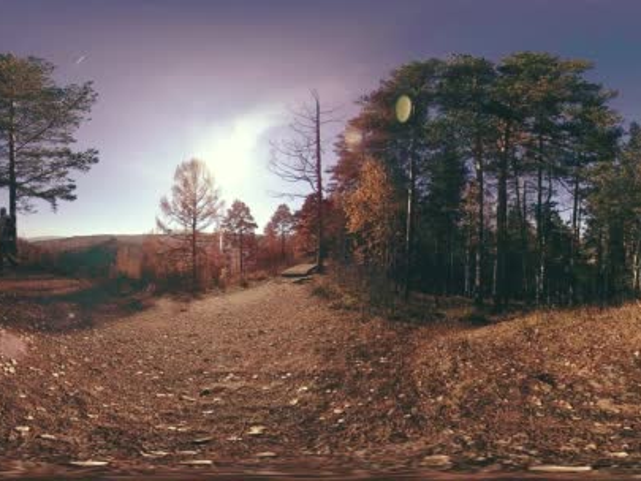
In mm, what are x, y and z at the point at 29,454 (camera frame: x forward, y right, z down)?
(6800, -3605, 2656)

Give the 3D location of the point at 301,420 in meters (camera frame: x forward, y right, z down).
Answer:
(9.16, -0.31, 2.99)

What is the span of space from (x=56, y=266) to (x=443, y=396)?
95.9 ft

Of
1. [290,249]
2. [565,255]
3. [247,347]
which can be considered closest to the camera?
[247,347]

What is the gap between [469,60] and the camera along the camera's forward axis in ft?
104

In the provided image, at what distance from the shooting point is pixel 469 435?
7803mm

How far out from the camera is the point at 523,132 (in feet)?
113

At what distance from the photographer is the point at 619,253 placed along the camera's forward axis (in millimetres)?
43873

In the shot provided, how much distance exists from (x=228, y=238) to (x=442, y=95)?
4047 cm

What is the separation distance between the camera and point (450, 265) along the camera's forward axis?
4495cm

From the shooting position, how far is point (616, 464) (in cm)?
597

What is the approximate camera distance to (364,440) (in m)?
7.78

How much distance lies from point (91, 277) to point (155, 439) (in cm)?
2624

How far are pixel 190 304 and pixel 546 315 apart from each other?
16.1m

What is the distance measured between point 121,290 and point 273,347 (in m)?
16.8

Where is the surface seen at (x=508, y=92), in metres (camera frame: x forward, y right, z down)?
(32.17, 11.03, -8.66)

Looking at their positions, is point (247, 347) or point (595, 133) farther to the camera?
point (595, 133)

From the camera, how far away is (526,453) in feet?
22.3

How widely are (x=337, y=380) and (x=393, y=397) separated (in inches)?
73.1

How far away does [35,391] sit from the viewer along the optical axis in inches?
388

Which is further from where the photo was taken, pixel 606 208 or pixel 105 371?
pixel 606 208

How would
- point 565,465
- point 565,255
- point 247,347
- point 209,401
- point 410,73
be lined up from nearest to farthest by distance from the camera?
1. point 565,465
2. point 209,401
3. point 247,347
4. point 410,73
5. point 565,255

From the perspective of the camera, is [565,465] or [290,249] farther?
[290,249]
